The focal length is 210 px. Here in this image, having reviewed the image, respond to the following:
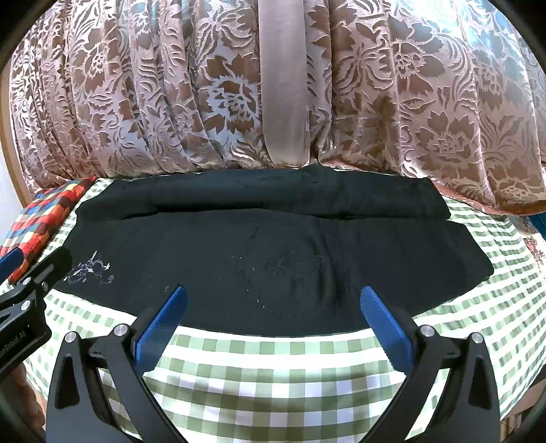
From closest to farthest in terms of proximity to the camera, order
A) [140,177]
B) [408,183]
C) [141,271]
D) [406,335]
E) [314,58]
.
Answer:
1. [406,335]
2. [141,271]
3. [314,58]
4. [408,183]
5. [140,177]

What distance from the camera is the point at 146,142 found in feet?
1.40

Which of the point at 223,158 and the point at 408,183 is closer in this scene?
the point at 408,183

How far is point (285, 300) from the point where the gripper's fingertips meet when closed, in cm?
9.4

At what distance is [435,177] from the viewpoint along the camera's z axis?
387 millimetres

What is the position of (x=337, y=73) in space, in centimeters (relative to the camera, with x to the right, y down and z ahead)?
(12.7, -30.4, 31.4)

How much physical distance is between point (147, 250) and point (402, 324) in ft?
1.03

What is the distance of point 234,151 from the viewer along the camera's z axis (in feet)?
1.51

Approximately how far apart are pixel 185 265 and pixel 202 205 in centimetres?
11.8

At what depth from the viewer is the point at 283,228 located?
0.956 feet

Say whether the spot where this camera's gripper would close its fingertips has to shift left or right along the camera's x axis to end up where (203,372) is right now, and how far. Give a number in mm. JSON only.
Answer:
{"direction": "left", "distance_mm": 66}

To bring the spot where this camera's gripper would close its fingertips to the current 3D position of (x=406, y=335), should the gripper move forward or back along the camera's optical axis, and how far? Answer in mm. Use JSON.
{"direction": "back", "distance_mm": 66}

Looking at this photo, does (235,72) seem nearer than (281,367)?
No

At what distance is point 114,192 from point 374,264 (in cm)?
53.3

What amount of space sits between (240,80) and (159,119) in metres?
0.20

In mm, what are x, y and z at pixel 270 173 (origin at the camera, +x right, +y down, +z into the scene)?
(-4, -96, 357)

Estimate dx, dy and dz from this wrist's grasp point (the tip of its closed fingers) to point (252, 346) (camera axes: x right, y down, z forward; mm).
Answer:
(-21, 77, 50)

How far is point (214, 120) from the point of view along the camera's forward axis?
0.39m

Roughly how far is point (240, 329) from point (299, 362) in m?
0.07

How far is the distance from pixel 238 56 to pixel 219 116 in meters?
0.14

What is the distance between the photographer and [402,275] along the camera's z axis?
229 mm

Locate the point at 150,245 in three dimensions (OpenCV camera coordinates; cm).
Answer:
(-18.4, 2.6, 27.9)

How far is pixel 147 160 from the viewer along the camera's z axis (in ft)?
1.52

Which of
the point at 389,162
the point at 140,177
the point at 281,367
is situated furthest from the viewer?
the point at 140,177

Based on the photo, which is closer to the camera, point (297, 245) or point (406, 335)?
point (406, 335)

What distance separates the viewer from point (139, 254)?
0.27 m

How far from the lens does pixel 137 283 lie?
0.23 m
